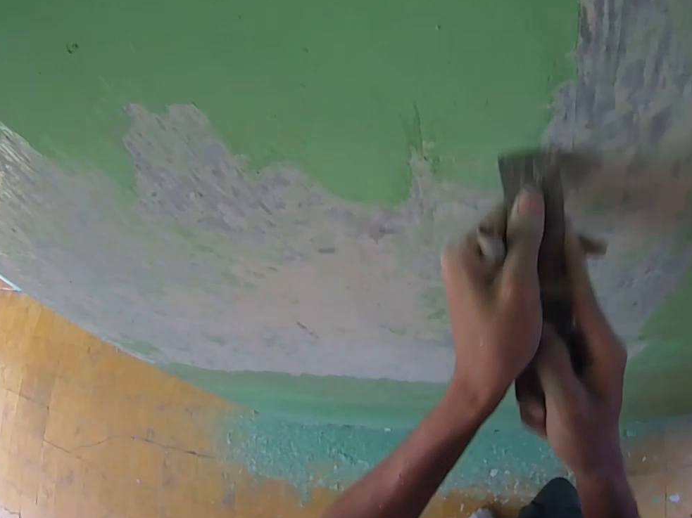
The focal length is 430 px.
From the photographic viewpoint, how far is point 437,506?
1.31 m

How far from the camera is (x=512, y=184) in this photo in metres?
0.24

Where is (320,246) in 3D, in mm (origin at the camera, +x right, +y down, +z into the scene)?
(-22, -10, 373)

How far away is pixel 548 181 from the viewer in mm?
236

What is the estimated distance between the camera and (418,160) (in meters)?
0.26

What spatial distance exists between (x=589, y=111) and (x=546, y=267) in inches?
4.10

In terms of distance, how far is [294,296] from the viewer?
0.48 m

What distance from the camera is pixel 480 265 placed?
9.59 inches

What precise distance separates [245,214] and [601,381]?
0.941 feet

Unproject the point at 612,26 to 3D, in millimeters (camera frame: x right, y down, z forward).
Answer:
(118, -109, 150)

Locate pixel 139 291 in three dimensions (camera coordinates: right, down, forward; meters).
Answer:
(-0.291, 0.046, 0.557)

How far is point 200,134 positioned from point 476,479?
1468 millimetres

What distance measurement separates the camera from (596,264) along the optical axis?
337 mm

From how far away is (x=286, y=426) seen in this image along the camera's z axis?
1631 millimetres

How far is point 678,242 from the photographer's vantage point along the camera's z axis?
0.28 m
